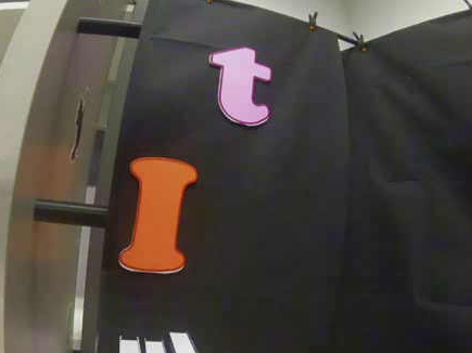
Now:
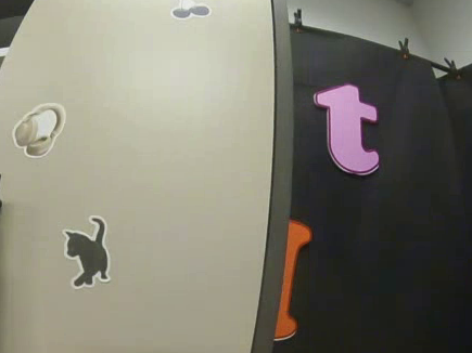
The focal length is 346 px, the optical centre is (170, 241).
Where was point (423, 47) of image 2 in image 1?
[341, 22]
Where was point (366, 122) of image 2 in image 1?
[258, 81]
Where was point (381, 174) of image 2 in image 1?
[269, 126]
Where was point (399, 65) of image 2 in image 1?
[303, 34]
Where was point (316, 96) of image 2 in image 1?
[212, 56]
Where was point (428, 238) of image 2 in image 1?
[315, 186]
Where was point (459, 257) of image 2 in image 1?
[350, 206]
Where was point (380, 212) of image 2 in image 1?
[265, 160]
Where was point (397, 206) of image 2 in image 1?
[283, 155]
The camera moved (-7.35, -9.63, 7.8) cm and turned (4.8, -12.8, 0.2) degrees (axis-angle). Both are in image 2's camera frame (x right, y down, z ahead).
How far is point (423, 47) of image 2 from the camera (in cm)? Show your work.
Match in image 1: (341, 22)
Lens distortion: too large to triangulate
Depth ~ 80.9 cm
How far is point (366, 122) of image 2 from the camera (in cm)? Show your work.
Match in image 1: (258, 81)
Lens distortion: too large to triangulate
Depth ~ 75.8 cm
